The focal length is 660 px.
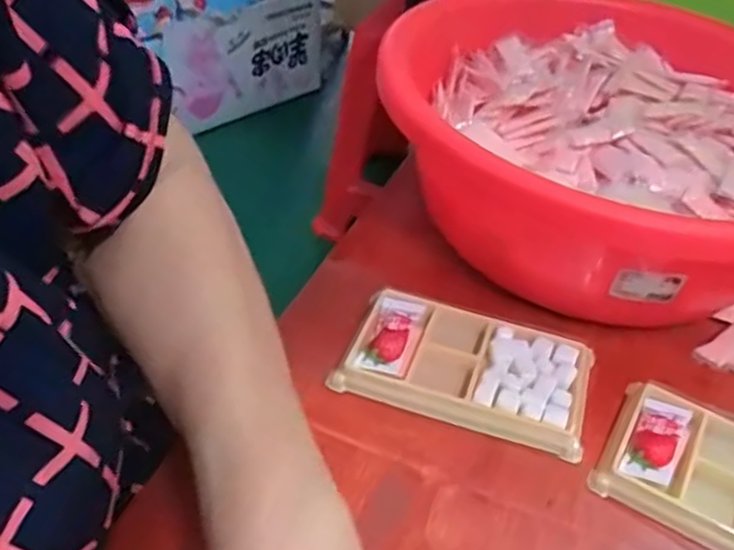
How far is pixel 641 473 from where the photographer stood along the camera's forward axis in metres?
0.315

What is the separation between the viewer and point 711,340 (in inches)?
15.40

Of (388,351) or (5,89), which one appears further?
(388,351)

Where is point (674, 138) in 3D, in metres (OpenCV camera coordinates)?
(0.204, -0.091, 0.419)

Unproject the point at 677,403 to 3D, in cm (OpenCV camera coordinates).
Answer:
(17.2, 7.1, 34.8)

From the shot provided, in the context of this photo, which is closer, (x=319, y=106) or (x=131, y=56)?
(x=131, y=56)

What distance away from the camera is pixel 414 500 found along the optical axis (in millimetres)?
314

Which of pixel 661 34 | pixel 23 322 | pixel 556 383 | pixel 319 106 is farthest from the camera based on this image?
pixel 319 106

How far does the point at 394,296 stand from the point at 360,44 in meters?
1.112

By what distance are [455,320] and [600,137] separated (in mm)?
159

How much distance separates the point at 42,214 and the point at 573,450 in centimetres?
26.1

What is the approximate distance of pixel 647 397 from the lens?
353mm

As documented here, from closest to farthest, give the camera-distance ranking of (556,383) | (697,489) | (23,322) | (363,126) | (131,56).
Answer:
1. (23,322)
2. (131,56)
3. (697,489)
4. (556,383)
5. (363,126)

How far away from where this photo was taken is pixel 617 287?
34.9 centimetres

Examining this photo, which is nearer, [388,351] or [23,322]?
[23,322]

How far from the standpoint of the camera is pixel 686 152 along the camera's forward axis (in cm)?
41.1

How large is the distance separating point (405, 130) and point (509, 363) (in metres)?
0.143

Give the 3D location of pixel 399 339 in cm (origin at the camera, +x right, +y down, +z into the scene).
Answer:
(1.9, 3.7, 37.9)

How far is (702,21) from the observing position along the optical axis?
0.481 m

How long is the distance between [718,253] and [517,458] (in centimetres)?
14.2

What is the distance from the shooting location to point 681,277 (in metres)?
0.331

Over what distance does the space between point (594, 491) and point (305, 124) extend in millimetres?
1710

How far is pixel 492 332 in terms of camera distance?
382mm
